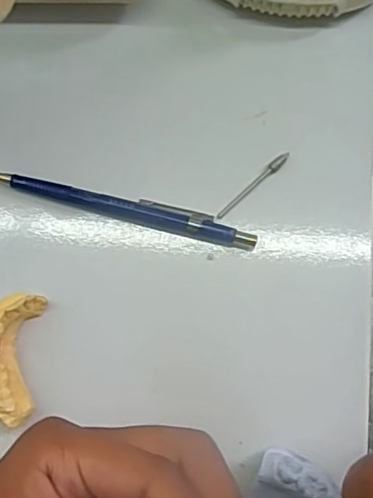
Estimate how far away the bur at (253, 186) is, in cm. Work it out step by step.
Edge pixels: (215, 218), (289, 153)
Real size: about 4.7 cm
Size in pixels = sqrt((289 - 215)^2 + (218 - 153)^2) = 98 px
Focal length: about 550 px
Depth = focal length * real size / size in pixels = 550 * 4.7 / 98 = 26.4 cm
